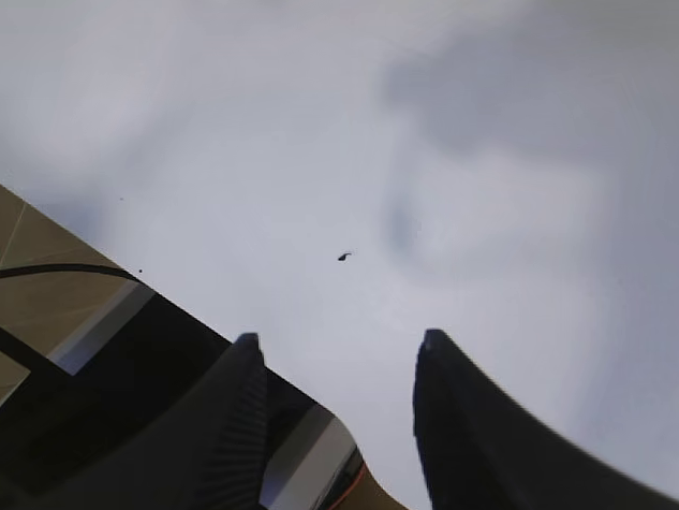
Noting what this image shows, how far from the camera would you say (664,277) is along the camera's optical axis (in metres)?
0.276

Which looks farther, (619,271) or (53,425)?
(53,425)

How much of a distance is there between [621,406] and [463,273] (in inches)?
4.35

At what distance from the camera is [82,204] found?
357 mm

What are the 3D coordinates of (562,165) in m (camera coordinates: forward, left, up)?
(0.278, -0.118, 0.047)

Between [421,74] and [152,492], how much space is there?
26.6cm

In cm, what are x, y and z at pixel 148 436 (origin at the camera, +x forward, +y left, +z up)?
(7.8, 2.8, -2.6)

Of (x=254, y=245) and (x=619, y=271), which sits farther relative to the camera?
(x=254, y=245)

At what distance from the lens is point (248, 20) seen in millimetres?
306

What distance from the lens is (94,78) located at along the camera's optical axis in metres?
0.338

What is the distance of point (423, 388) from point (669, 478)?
0.855 ft

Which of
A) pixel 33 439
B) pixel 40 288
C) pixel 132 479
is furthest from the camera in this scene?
pixel 40 288

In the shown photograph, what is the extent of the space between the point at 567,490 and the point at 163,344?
588mm

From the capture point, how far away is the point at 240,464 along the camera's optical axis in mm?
94

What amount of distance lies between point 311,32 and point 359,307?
0.163 meters

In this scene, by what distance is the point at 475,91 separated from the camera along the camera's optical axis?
282 mm

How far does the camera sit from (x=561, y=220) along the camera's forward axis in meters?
0.283

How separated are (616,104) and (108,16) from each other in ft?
0.985

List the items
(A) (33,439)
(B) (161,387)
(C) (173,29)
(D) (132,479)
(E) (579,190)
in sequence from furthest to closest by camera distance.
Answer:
(B) (161,387), (A) (33,439), (C) (173,29), (E) (579,190), (D) (132,479)

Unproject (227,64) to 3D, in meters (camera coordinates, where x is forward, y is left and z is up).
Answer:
(0.314, 0.067, 0.114)

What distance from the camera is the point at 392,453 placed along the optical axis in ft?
1.089

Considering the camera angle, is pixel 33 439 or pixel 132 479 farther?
pixel 33 439

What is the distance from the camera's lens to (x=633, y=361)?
0.287 meters
